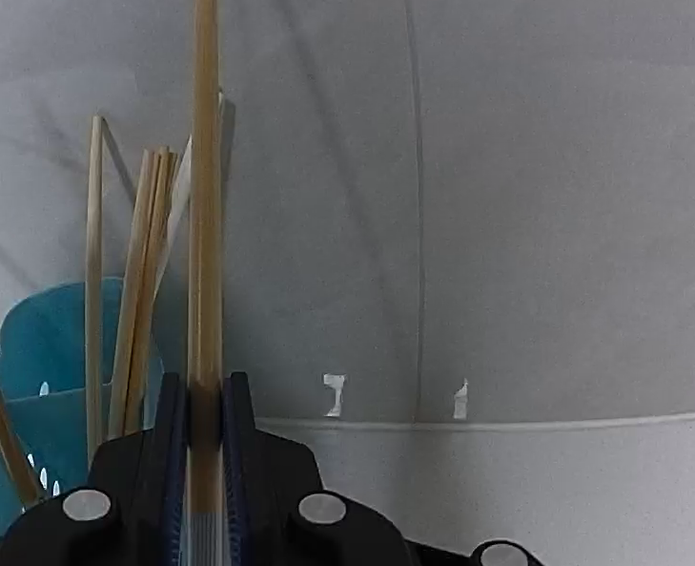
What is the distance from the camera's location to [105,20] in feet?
0.648

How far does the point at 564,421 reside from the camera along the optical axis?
0.352 metres

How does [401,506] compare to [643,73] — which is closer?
[643,73]

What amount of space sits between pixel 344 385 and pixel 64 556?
282mm

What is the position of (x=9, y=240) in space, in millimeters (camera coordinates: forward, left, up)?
(285, 184, 23)

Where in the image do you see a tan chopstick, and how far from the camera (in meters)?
(205, 162), 0.138 meters

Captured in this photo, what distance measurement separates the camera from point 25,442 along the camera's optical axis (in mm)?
253

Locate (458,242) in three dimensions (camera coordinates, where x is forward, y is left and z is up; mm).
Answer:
(263, -50, 17)

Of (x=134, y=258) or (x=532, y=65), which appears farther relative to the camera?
(x=134, y=258)

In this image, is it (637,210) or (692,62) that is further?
(637,210)

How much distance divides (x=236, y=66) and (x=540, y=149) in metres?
0.124

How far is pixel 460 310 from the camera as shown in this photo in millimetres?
292

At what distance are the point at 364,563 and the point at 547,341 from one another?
0.253m

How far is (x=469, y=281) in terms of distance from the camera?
277 millimetres

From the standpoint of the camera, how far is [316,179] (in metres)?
0.245

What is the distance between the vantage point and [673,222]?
244 mm

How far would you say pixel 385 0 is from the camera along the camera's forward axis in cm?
19.0

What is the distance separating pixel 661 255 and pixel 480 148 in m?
0.112
